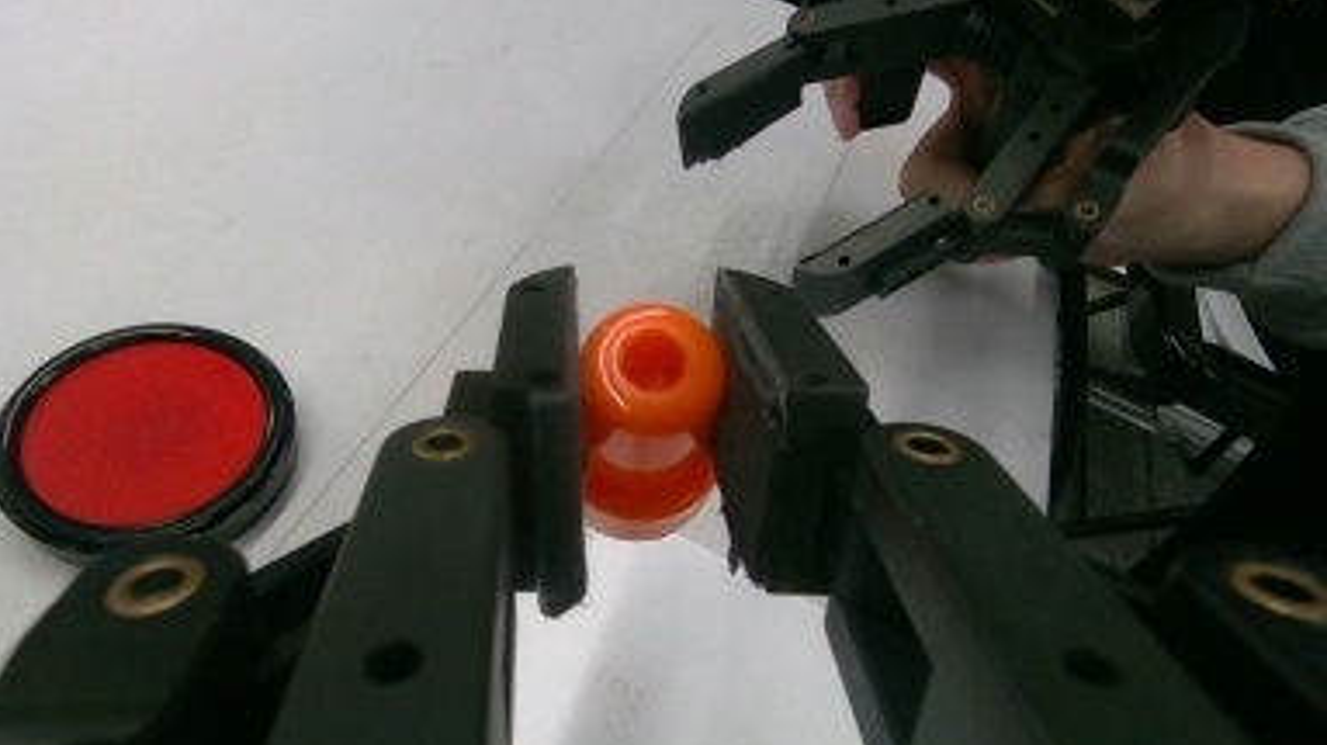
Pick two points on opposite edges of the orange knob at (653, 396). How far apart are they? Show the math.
Actual size ≈ 3.4 cm
Opposite edges: (653, 306), (653, 535)
Apparent size = 535 − 306 = 229 px
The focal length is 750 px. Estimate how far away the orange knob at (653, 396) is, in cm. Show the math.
Distance = focal length × actual size / apparent size = 750 × 3.4 / 229 = 11.1 cm
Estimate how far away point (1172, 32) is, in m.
0.18
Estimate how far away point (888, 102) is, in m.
0.24
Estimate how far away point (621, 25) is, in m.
0.38
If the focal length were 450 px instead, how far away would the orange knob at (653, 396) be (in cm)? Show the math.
Distance = focal length × actual size / apparent size = 450 × 3.4 / 229 = 6.7 cm
